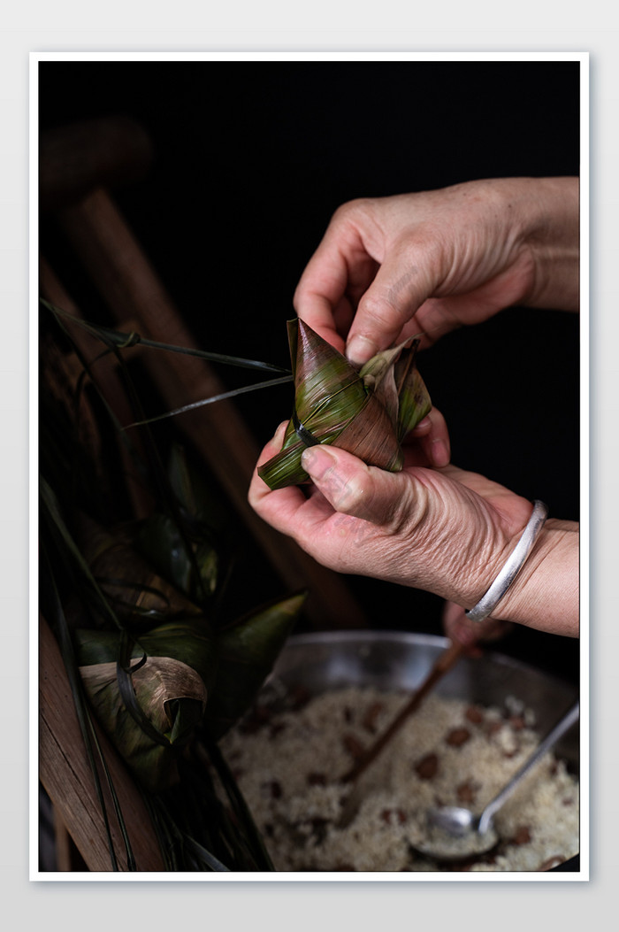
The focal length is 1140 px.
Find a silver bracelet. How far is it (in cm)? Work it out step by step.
Pixel: (510, 566)
Opposite edges: (477, 620), (546, 507)
Span in pixels = √((546 - 477)² + (620 - 507)²) = 132 px
Actual span ≈ 6.7 cm
Distance from the camera = focal length × actual span / span in pixels = 1140 × 6.7 / 132 = 57.9 cm
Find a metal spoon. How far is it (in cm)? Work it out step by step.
Pixel: (480, 828)
Opposite edges: (428, 857), (579, 713)
Span in pixels = √((579 - 428)² + (857 - 713)²) = 209 px
Actual span ≈ 13.1 cm
Distance from the camera = focal length × actual span / span in pixels = 1140 × 13.1 / 209 = 71.5 cm
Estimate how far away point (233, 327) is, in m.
0.69
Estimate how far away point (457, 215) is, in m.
0.62
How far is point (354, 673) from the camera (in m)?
0.84
